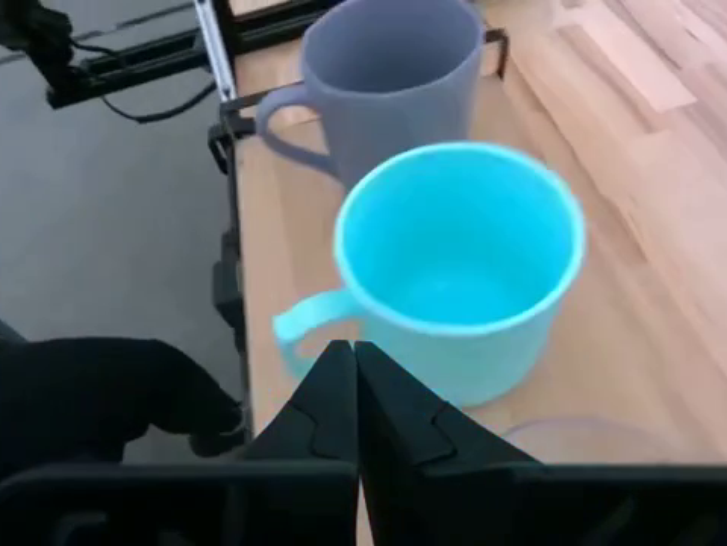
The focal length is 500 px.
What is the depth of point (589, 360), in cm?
23.1
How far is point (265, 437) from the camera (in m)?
0.07
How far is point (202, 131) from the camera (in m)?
2.00
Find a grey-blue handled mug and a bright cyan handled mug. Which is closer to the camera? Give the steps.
Grey-blue handled mug: at (391, 76), depth ~ 28.7 cm
Bright cyan handled mug: at (461, 264), depth ~ 23.7 cm
Compare the depths: 23.7 < 28.7
Closer to the camera: bright cyan handled mug
